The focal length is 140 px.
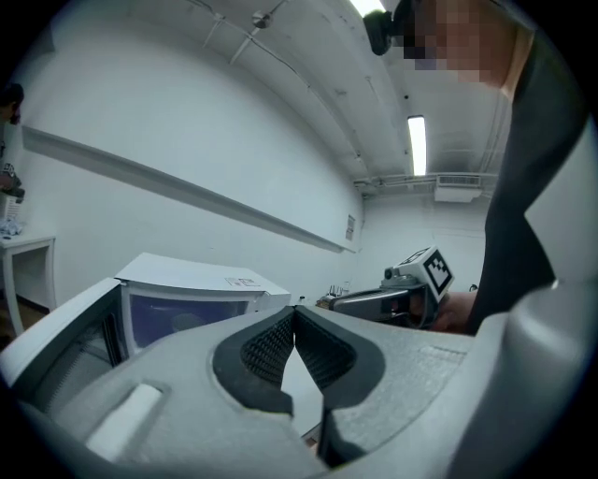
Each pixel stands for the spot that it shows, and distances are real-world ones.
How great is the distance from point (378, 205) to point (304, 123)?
8.969 feet

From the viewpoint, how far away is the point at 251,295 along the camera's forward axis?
1.163 ft

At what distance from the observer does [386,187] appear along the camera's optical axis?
124.61 inches

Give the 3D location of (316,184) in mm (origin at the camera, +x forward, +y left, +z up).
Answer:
(2112, -308, 826)

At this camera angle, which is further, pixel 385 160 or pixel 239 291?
pixel 385 160

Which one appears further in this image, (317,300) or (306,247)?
(317,300)

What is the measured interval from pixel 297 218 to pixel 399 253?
262.8 cm

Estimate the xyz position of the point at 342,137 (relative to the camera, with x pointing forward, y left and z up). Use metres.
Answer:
(2.015, -0.767, 1.667)

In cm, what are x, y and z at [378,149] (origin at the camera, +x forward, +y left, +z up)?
(217.3, -154.2, 165.8)

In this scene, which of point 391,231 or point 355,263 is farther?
point 355,263

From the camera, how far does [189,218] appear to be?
1099 millimetres

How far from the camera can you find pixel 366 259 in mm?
3324

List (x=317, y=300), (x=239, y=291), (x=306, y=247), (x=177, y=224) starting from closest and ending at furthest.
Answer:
(x=239, y=291) → (x=177, y=224) → (x=306, y=247) → (x=317, y=300)

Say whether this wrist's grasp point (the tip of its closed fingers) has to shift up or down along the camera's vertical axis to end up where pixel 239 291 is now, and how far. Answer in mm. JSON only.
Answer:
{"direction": "down", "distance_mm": 82}

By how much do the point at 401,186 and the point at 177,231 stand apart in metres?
4.280

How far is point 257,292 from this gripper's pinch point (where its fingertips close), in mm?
296

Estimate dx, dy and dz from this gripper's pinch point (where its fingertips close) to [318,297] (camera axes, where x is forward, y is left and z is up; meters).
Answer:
(2.538, -0.420, -1.137)

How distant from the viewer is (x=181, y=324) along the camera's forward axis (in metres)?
0.258

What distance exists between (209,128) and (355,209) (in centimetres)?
320.9

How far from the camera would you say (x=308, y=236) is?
2282 mm

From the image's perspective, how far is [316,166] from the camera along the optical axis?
2084 mm

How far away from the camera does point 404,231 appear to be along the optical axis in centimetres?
284.7

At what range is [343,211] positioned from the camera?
280.7cm

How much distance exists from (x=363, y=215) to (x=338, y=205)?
1410 millimetres

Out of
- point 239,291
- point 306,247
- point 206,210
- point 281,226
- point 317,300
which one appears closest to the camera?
point 239,291

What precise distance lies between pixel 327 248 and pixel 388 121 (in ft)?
7.987

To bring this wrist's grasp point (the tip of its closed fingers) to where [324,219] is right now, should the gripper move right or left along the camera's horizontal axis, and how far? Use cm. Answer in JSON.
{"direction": "right", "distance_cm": 46.5}
